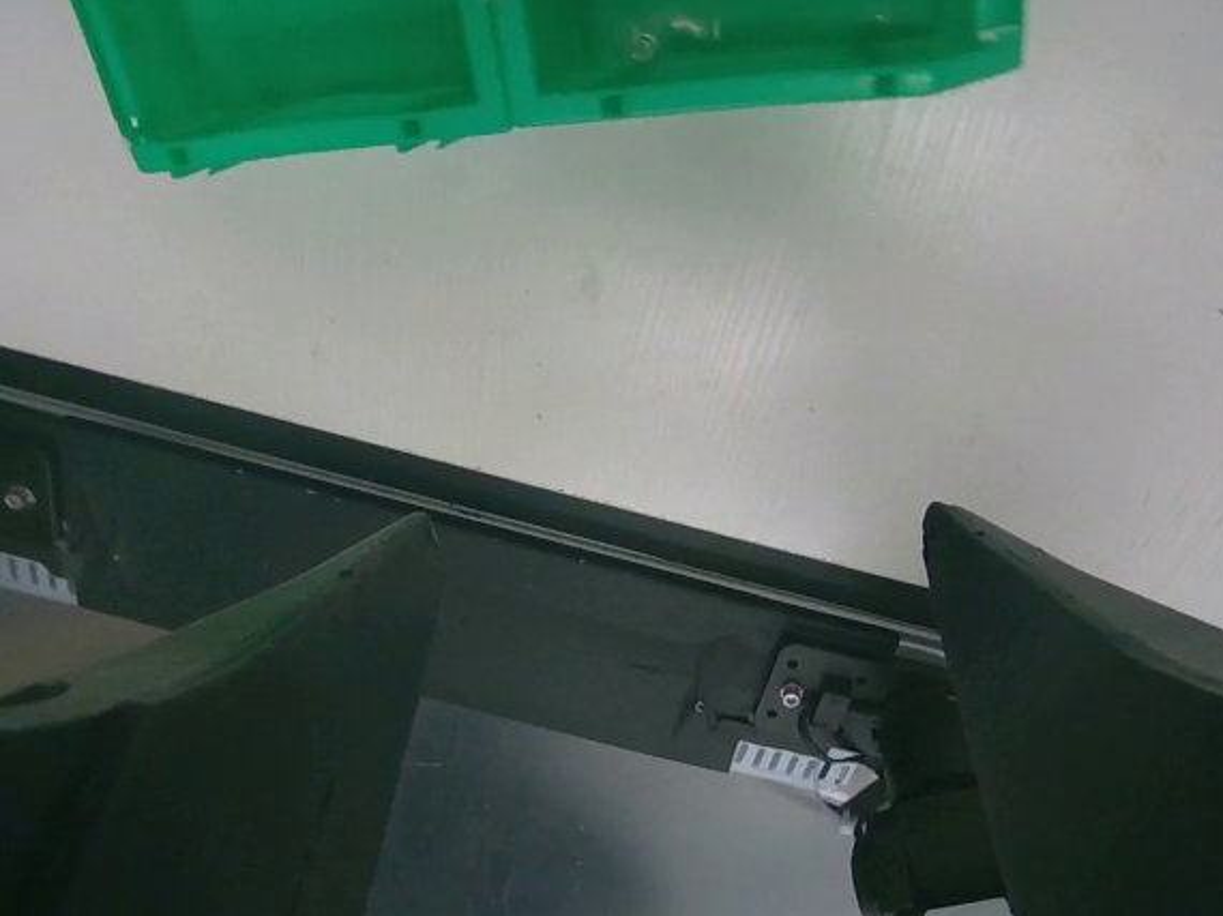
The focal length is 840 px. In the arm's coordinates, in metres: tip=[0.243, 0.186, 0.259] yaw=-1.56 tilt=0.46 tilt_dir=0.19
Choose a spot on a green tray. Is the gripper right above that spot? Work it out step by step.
Green tray: at (260, 24)
Spot straight below the gripper: (725, 233)
Error right in the image ~ -0.198 m
Error up in the image ~ 0.088 m
Image right, in the arm's axes = (cos(yaw), sin(yaw)) = (cos(-1.56), sin(-1.56)) = (0.011, -1.000)
Image up, in the arm's axes = (-sin(yaw), cos(yaw)) = (1.000, 0.011)
Move = error right * image right + error up * image up = -0.198 * (0.011, -1.000) + 0.088 * (1.000, 0.011) = (0.086, 0.199) m
Goal = tip + move = (0.243, 0.186) + (0.086, 0.199) = (0.329, 0.385) m
Length of the move = sqrt(0.086**2 + 0.199**2) = 0.217 m
Lined up (within 0.02 m)? 0.217 >= 0.02, so no
